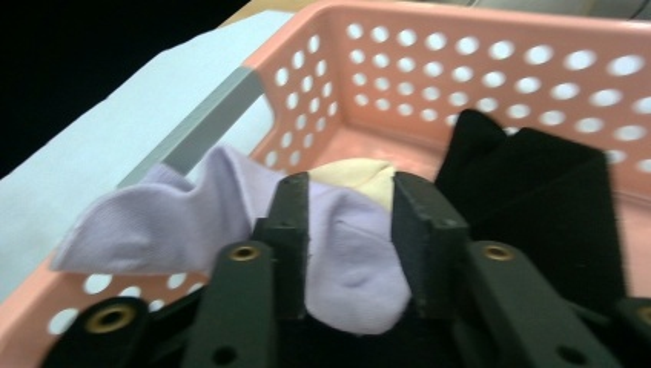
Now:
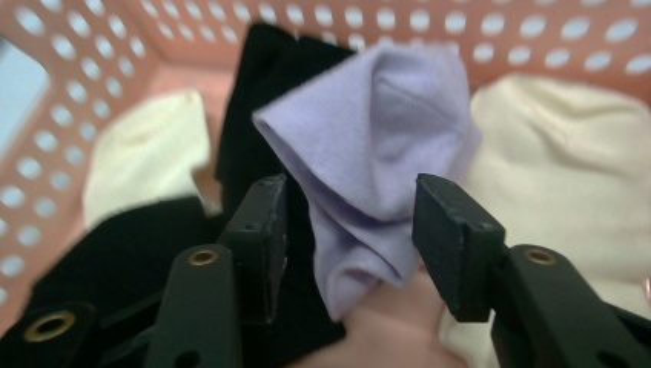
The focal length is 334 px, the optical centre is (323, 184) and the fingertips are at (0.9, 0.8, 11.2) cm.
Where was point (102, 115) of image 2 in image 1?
[293, 164]
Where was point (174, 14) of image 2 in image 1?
[381, 89]
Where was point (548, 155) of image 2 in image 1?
out of view
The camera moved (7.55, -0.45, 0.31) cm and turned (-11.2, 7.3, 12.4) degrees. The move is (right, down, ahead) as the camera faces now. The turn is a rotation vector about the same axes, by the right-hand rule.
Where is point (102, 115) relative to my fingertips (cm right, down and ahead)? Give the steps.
Match in image 1: (293, 164)
Lens distortion: small
Without the rotation = (293, 164) rotated by (11.2, -7.3, -12.4) degrees = (237, 108)
Shift in x = 237 - 102 = 135 px
Pixels from centre = 237 - 323 = -86 px
Depth = (focal length * move right - pixels from centre * move ahead) / shift = (334 * 7.55 - (-86) * 0.31) / 135 = (2521.7 - (-26.66)) / 135 = 2548.36 / 135 = 18.9 cm
Right of the camera: about -12.7 cm
Down from the camera: about -4.0 cm
Offset = (right, down, depth) - fingertips = (-12.7, -4.0, 18.9) - (0.9, 0.8, 11.2) = (-13.6, -4.8, 7.7) cm
Would the fingertips close on that exact spot? no
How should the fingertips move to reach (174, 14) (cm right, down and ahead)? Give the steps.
Match in image 1: (381, 89)
Lens distortion: small
Without the rotation = (381, 89) rotated by (11.2, -7.3, -12.4) degrees = (310, 8)
Shift in x = 310 - 174 = 136 px
Pixels from centre = 310 - 323 = -13 px
Depth = (focal length * move right - pixels from centre * move ahead) / shift = (334 * 7.55 - (-13) * 0.31) / 136 = (2521.7 - (-4.03)) / 136 = 2525.73 / 136 = 18.6 cm
Right of the camera: about -8.4 cm
Down from the camera: about -9.6 cm
Offset = (right, down, depth) - fingertips = (-8.4, -9.6, 18.6) - (0.9, 0.8, 11.2) = (-9.3, -10.4, 7.4) cm
Would the fingertips close on that exact spot? no
